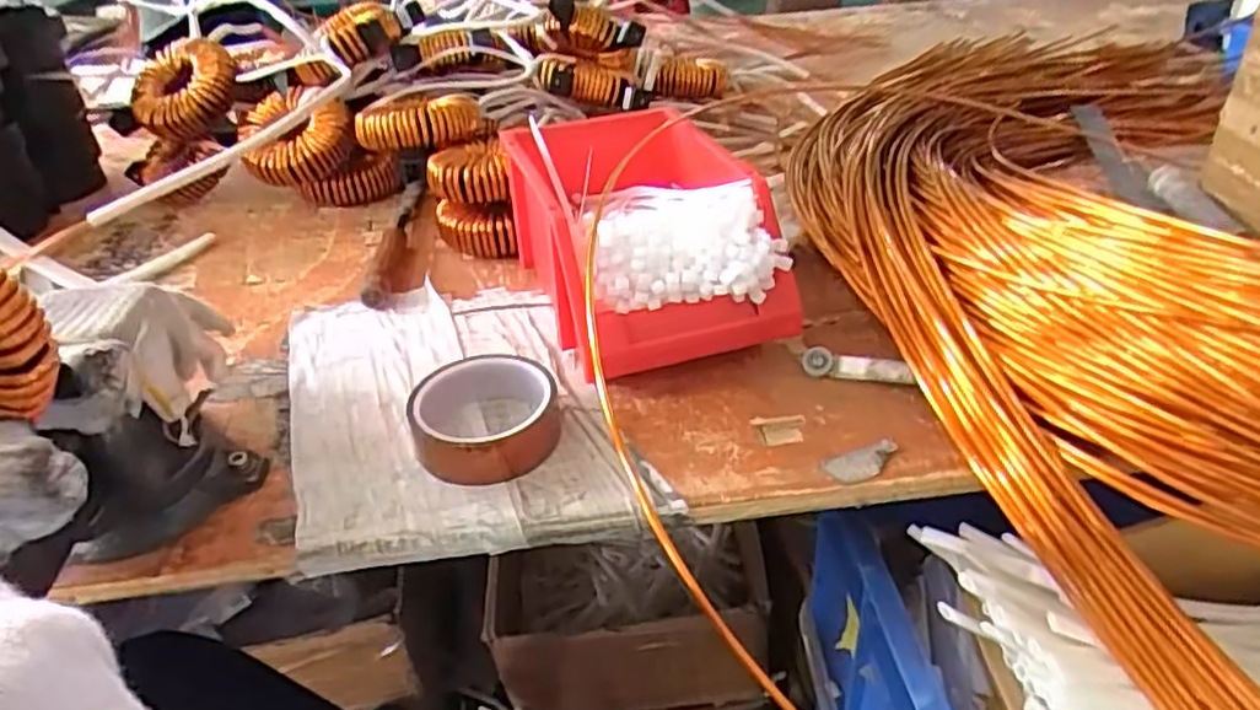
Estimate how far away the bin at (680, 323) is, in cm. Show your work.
Endpoints: (621, 113), (678, 364)
Physical span ≈ 19.6 cm
Span in pixels = √((678 - 621)² + (364 - 113)²) = 257 px
Focal length ≈ 810 px
Depth = focal length × physical span / span in pixels = 810 × 19.6 / 257 = 61.8 cm
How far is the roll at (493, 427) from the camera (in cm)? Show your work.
Endpoints: (407, 420), (561, 420)
Physical span ≈ 9.8 cm
Span in pixels = 561 - 407 = 154 px
Depth = focal length × physical span / span in pixels = 810 × 9.8 / 154 = 51.5 cm
